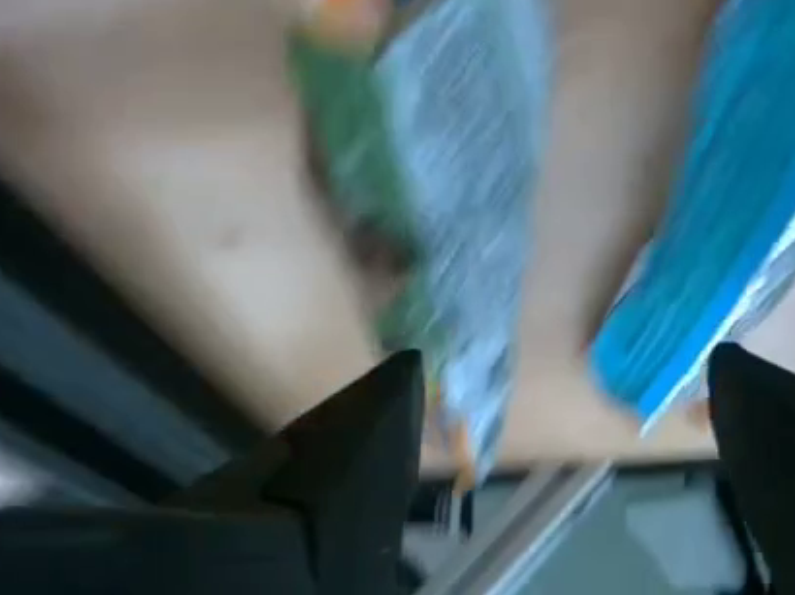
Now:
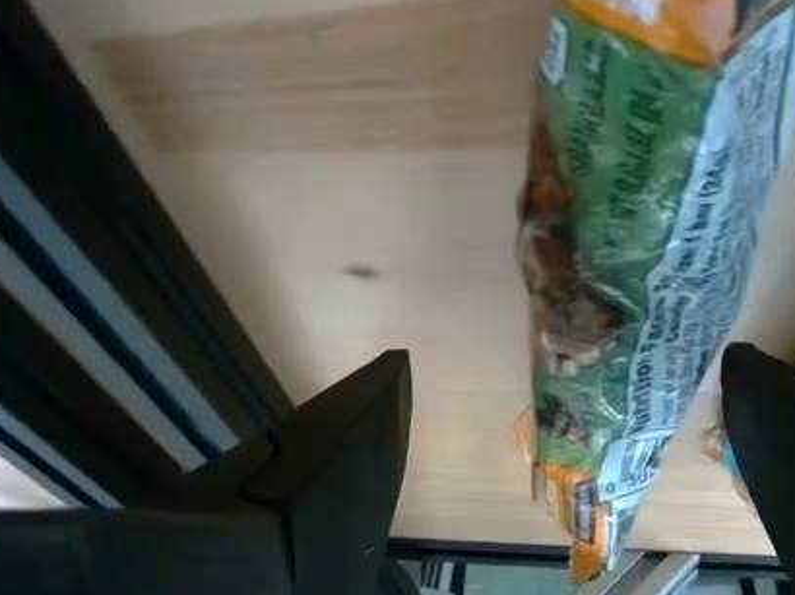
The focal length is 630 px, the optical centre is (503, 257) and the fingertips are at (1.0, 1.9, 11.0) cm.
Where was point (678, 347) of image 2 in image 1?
[486, 268]
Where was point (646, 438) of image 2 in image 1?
[483, 352]
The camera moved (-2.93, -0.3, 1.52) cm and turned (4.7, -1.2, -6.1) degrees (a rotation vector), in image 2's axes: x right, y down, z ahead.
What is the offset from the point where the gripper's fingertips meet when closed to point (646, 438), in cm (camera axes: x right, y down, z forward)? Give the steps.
Match in image 1: (483, 352)
Lens distortion: small
Corrected for the turn = (483, 352) rotated by (-4.7, 1.2, 6.1) degrees = (483, 403)
Shift in x = 483 - 646 = -163 px
Pixels from centre = 483 - 503 = -20 px
Depth = (focal length * move right - pixels from centre * move ahead) / shift = (630 * (-2.93) - (-20) * 1.52) / (-163) = (-1845.9 - (-30.4)) / (-163) = -1815.5 / (-163) = 11.1 cm
Right of the camera = (x - centre x) * depth / focal length = (646 - 503) * 11.1 / 630 = 2.5 cm
Down from the camera = (y - centre y) * depth / focal length = (438 - 257) * 11.1 / 630 = 3.2 cm
Offset = (right, down, depth) - fingertips = (2.5, 3.2, 11.1) - (1.0, 1.9, 11.0) = (1.5, 1.3, 0.1) cm
Would closing now pinch that exact spot? maybe
